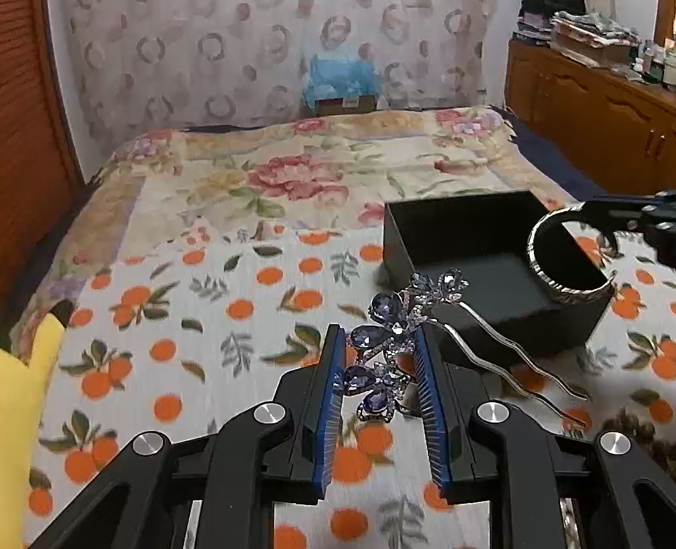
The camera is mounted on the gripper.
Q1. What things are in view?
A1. A jeweled hairpin held in a gripper, a bangle, an open black box, a fruit-print cloth, a floral bedspread, a curtain and a wooden cabinet are in view.

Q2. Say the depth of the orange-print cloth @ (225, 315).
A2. about 29.6 cm

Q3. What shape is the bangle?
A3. A round ring

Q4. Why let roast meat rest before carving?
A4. Resting lets the juices settle so that less of them run out when the meat is cut.

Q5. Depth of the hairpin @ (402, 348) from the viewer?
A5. about 13.4 cm

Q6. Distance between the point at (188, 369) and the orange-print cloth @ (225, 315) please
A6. about 5.4 cm

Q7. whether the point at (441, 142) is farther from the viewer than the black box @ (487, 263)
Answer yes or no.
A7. yes

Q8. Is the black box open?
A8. Yes, the black box is open at the top.

